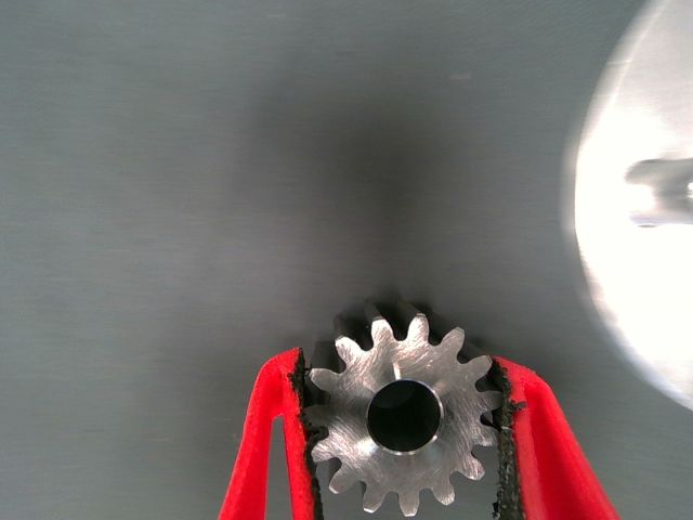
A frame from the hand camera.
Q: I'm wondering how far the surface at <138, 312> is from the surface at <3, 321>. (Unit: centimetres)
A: 3.4 centimetres.
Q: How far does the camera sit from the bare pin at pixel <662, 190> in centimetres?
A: 9.4 centimetres.
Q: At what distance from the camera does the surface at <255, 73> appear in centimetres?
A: 10.3 centimetres.
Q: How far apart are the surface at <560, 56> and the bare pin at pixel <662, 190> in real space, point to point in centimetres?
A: 4.2 centimetres.
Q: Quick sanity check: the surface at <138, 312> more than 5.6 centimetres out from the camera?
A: Yes.
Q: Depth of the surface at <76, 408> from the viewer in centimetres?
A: 11.0 centimetres.
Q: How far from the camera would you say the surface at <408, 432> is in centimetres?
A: 9.0 centimetres.
